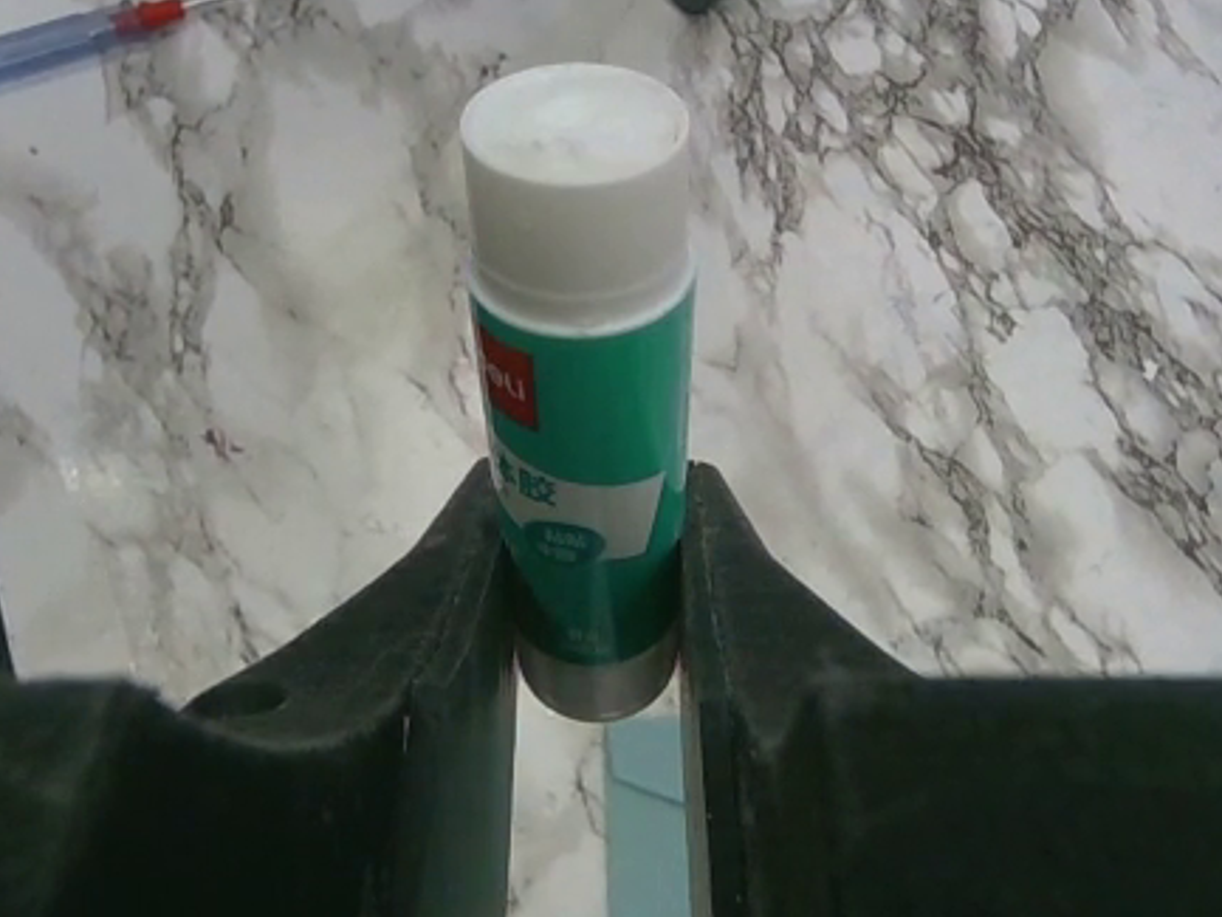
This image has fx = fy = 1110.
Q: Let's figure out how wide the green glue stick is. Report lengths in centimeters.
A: From the image, the width of the green glue stick is estimated at 1.8 cm.
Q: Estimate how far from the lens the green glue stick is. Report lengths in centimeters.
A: The estimated depth of the green glue stick from the camera is 8.1 cm.
